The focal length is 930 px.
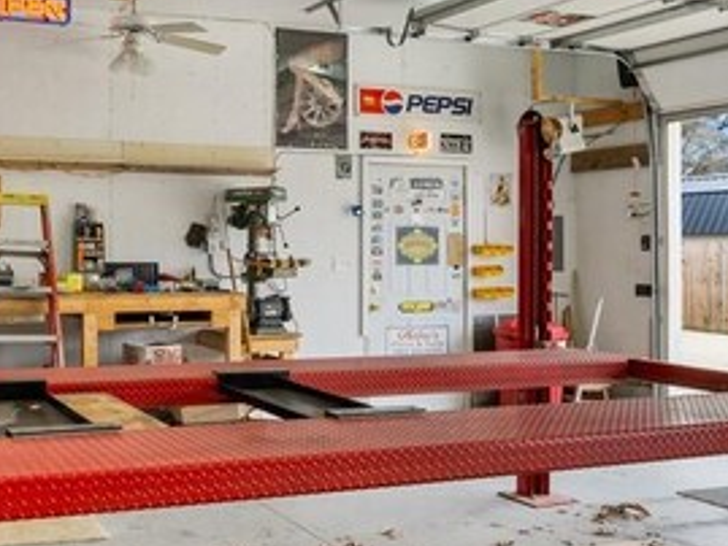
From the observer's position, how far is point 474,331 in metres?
8.65

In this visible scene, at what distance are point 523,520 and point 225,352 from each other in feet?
8.53

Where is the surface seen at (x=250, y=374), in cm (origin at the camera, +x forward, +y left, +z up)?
(326, 41, -36)

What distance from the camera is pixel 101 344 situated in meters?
6.79

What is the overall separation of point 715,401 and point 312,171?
16.1 feet

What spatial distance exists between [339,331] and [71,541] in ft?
13.3

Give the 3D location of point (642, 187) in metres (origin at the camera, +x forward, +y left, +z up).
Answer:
(8.36, -2.27, 0.73)

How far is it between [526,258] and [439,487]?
1.35 metres

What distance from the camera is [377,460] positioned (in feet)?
7.30

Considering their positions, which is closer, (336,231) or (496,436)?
(496,436)

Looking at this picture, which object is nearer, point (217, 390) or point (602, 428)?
point (602, 428)

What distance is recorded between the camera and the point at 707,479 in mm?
5965

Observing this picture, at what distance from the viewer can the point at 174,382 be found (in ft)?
10.3

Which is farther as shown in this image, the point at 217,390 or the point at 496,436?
the point at 217,390

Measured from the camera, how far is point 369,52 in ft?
26.1

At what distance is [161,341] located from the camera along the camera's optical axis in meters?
6.69

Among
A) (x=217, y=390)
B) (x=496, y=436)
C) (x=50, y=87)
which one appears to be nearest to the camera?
(x=496, y=436)

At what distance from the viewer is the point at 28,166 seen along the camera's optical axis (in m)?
6.37

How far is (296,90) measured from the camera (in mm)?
7653

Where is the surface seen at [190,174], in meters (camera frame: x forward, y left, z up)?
(7.19, 1.38, 0.78)

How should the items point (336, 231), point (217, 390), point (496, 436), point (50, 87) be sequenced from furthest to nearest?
point (336, 231) → point (50, 87) → point (217, 390) → point (496, 436)

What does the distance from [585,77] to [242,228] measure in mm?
3575

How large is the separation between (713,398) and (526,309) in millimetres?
1921
